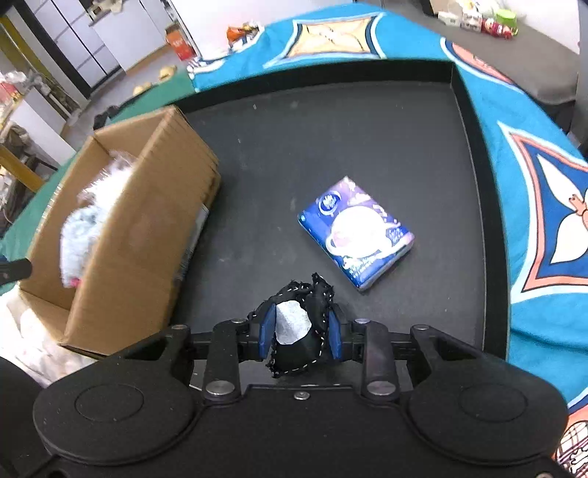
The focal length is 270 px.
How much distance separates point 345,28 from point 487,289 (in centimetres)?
45.2

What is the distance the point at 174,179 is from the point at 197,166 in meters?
0.028

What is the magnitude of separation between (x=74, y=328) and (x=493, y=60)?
0.598 metres

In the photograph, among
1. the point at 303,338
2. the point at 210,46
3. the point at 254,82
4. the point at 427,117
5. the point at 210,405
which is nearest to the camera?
the point at 210,405

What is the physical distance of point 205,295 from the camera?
0.218 meters

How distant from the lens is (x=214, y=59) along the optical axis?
0.429 metres

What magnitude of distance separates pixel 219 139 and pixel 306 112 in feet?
0.358

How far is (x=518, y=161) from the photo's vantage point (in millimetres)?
185

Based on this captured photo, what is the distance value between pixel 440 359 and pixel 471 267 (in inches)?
5.32

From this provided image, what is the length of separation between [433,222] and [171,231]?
202mm

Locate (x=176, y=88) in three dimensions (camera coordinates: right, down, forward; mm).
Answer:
(-239, -296, 423)

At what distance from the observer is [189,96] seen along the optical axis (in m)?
0.336

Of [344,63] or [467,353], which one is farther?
[344,63]

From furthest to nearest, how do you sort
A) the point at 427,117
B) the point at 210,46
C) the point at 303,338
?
the point at 210,46
the point at 427,117
the point at 303,338

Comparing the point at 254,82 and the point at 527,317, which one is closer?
the point at 527,317

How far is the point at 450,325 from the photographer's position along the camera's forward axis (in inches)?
6.30

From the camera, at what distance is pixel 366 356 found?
72 mm

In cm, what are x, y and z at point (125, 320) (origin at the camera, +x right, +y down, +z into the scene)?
(-12.3, 5.4, 15.7)

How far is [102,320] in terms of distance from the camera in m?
0.139

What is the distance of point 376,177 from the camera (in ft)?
0.726

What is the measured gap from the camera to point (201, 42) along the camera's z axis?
3.468 ft

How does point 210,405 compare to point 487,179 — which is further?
point 487,179

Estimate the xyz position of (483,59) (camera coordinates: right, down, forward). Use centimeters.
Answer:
(29.5, -29.8, 29.4)
